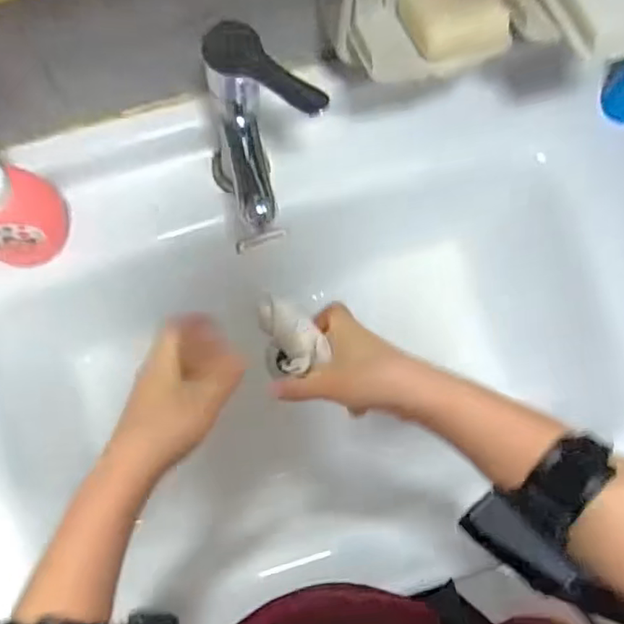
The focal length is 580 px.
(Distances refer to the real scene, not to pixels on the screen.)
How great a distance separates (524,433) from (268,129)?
399mm

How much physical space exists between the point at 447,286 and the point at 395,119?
0.683ft

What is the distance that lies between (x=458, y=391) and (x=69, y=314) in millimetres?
409

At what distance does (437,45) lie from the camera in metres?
0.479

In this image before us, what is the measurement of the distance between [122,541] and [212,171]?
38.4cm

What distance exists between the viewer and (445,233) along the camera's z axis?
717mm

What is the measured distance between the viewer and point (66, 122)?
1.831ft

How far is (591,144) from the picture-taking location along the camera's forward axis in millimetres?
661

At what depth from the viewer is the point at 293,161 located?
642 millimetres

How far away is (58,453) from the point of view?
23.00 inches

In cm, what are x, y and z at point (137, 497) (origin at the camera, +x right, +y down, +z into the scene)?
(-11.4, 12.2, 35.5)

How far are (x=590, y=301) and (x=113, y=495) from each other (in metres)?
0.553

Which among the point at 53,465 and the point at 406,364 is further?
the point at 53,465

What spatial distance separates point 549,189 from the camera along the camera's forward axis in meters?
0.669

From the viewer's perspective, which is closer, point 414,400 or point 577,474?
point 577,474

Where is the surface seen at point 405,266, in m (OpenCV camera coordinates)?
(0.113, -0.049, 0.734)

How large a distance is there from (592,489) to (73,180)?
1.697 ft

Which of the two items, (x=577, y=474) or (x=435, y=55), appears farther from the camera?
(x=435, y=55)

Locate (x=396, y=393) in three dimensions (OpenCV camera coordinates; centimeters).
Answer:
(5.9, 5.9, 40.1)

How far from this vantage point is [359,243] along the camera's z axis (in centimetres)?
71.6

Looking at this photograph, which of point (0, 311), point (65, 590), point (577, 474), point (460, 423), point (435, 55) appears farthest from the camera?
point (0, 311)

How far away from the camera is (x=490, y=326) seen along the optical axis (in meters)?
0.734

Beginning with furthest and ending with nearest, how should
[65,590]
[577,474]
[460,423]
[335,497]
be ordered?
[335,497], [460,423], [577,474], [65,590]
